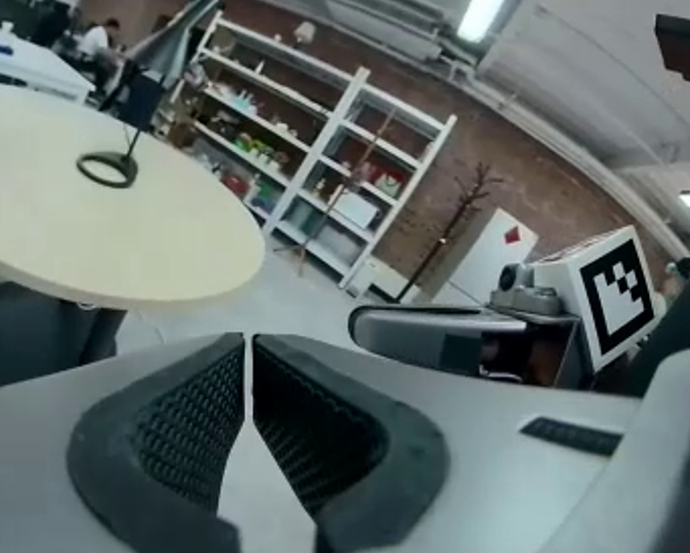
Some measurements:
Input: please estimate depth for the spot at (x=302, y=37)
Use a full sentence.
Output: Seen from the camera, the spot at (x=302, y=37) lies at a depth of 8.6 ft.
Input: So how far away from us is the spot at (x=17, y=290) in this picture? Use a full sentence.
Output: The depth of the spot at (x=17, y=290) is 2.5 ft.
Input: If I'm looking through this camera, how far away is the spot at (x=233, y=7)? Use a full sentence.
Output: The camera depth at the spot at (x=233, y=7) is 9.7 ft.
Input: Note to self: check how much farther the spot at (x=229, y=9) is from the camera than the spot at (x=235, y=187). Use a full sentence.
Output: The depth gap between the spot at (x=235, y=187) and the farther spot at (x=229, y=9) is 1.5 ft.
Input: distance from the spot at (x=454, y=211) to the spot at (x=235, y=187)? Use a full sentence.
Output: The distance from the spot at (x=454, y=211) to the spot at (x=235, y=187) is 8.0 ft.
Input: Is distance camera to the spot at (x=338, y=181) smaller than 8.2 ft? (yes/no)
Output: no
